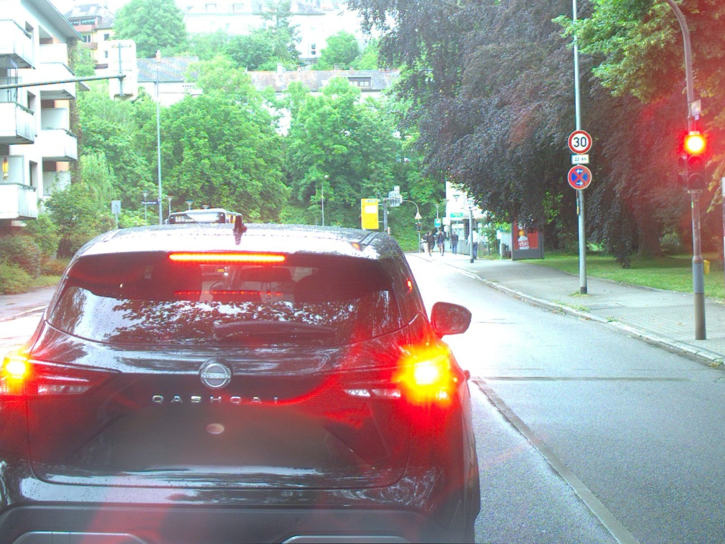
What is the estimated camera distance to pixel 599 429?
13.1 m

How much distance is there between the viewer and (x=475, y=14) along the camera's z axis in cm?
5873

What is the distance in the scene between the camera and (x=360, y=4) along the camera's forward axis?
6406cm

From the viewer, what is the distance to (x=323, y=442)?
5155 millimetres

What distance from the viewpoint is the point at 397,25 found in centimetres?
6431

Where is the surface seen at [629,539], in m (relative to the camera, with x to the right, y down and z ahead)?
(1.41, 1.40, 8.20)

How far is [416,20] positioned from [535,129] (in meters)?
14.0

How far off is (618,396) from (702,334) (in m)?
9.30

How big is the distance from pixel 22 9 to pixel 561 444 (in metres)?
46.1

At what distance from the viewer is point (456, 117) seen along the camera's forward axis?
5852 centimetres

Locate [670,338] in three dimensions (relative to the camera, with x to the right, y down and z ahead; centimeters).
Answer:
(469, 101, 2365)

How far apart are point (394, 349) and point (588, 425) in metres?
8.38

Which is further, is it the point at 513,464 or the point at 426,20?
the point at 426,20

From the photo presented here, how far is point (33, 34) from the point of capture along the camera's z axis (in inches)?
2111

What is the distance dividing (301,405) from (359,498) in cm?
36

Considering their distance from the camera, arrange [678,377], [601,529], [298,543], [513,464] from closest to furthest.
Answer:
[298,543] → [601,529] → [513,464] → [678,377]

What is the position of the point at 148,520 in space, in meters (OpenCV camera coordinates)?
(-0.71, 0.82, 5.14)

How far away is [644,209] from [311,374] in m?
51.2

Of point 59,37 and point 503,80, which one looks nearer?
point 503,80

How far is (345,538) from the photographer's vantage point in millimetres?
5094

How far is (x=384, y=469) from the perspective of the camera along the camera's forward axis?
5.23 m

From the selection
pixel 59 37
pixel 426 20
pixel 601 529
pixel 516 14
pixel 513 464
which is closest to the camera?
pixel 601 529

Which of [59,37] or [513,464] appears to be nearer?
[513,464]
